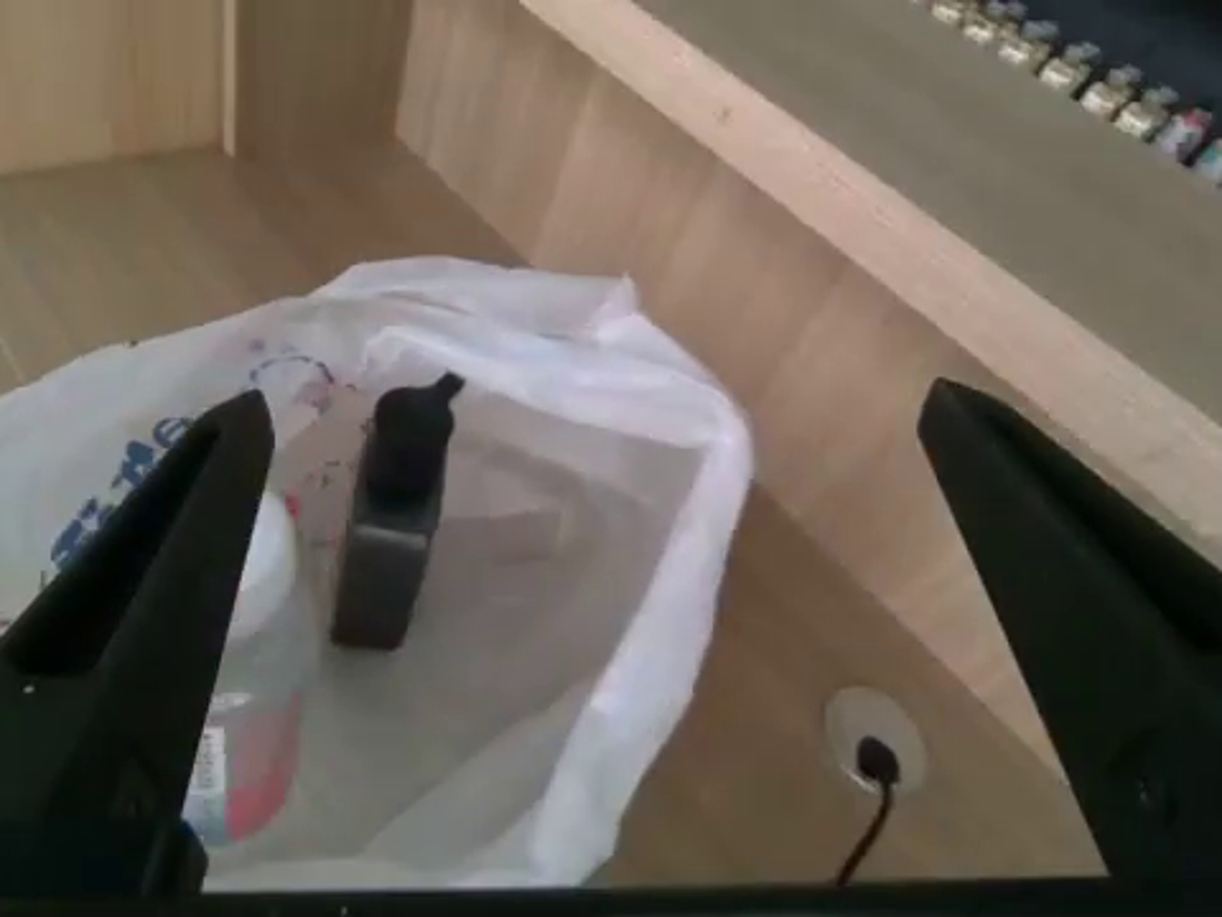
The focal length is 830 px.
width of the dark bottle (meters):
0.035
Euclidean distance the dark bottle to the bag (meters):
0.098
